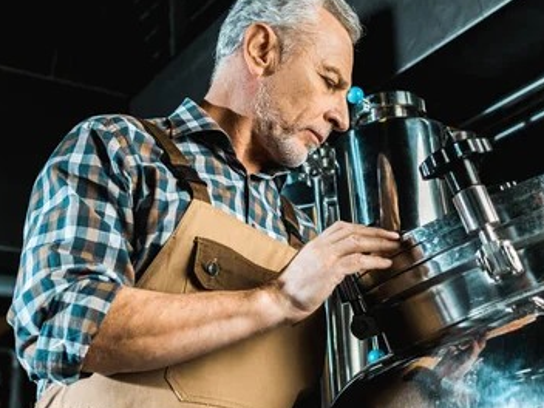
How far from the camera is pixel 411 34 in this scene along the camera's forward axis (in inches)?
82.8

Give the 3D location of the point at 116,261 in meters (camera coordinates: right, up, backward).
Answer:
(-0.20, -0.08, -1.22)

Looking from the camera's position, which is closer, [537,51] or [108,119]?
[108,119]

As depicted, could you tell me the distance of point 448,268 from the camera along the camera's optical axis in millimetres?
1009

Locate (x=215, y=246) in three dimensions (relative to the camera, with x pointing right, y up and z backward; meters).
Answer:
(-0.08, -0.06, -1.31)

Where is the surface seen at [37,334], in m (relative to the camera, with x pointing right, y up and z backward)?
(-0.29, -0.16, -1.17)

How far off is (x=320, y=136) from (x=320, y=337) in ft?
1.28

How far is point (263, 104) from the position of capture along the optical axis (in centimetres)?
160

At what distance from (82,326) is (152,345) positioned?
0.09 m

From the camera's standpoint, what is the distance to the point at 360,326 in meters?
1.15

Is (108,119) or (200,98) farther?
(200,98)

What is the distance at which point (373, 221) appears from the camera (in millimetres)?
1625

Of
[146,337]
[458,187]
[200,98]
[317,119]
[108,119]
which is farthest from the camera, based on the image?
[200,98]

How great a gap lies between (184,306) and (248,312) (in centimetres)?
8

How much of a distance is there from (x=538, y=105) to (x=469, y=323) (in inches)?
48.6

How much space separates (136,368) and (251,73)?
0.66m

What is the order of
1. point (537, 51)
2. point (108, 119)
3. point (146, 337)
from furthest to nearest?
point (537, 51), point (108, 119), point (146, 337)

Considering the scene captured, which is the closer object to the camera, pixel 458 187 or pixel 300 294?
pixel 458 187

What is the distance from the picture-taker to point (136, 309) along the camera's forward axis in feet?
3.77

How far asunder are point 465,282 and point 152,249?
1.58 feet

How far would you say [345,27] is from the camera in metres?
1.73

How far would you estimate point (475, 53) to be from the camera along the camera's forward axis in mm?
2034

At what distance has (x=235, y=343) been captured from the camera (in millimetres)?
1233
